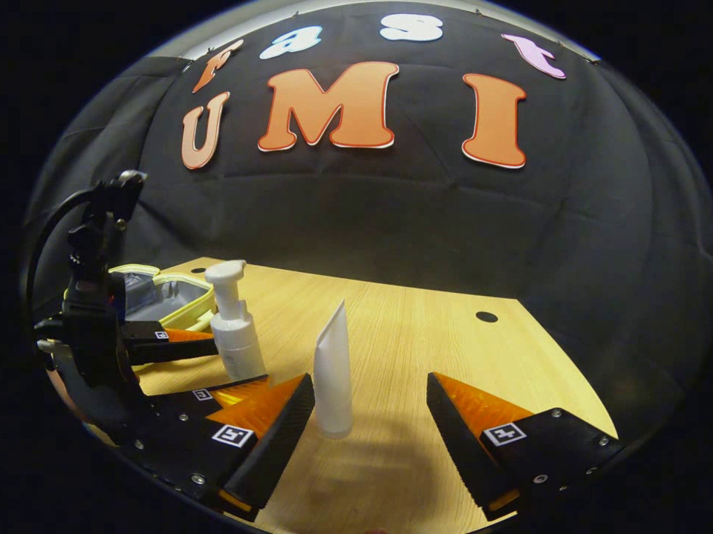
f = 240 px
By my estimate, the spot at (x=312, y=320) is 45 cm from the camera.
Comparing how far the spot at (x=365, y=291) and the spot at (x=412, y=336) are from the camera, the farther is the spot at (x=365, y=291).
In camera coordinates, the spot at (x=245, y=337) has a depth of 21 cm.
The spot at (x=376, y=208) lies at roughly 57 cm from the camera.
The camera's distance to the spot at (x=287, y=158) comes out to 56 cm.
